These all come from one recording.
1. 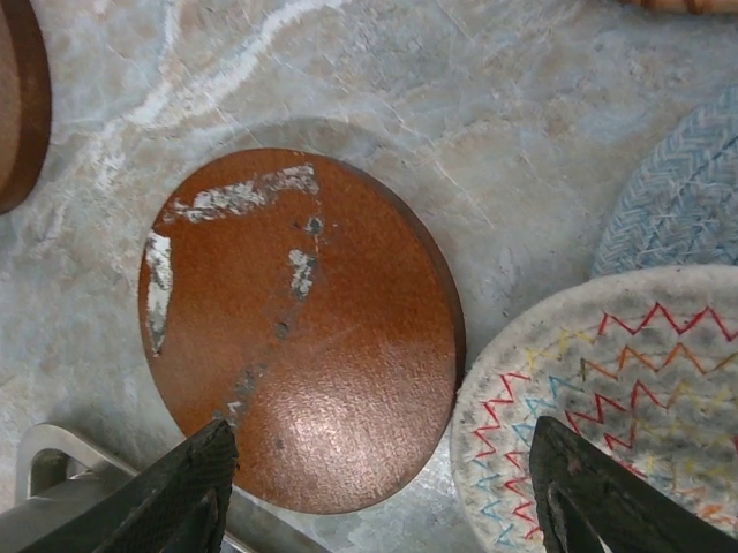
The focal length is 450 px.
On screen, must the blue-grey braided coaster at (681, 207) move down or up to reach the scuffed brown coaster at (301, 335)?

Down

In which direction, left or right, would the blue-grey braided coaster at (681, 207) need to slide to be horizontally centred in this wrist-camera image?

Left

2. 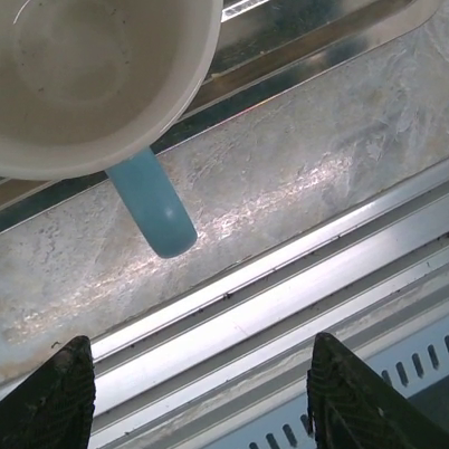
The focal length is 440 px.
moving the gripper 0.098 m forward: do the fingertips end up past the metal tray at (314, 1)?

No

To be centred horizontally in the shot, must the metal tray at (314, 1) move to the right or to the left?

Left

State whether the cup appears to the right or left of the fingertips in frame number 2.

Left

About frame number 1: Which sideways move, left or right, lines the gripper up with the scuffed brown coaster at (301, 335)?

Left

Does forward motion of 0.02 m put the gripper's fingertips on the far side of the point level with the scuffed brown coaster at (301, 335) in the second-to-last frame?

No

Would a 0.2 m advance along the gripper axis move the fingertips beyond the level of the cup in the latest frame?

Yes

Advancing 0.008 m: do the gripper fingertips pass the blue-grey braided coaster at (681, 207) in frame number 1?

No

